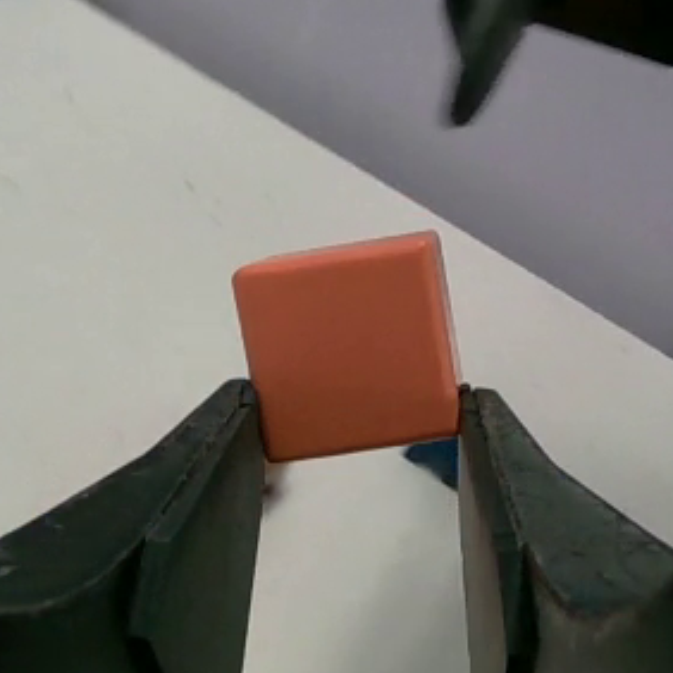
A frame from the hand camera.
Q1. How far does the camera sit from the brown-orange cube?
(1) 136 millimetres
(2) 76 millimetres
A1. 1

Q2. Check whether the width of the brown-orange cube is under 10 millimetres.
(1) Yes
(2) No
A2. 2

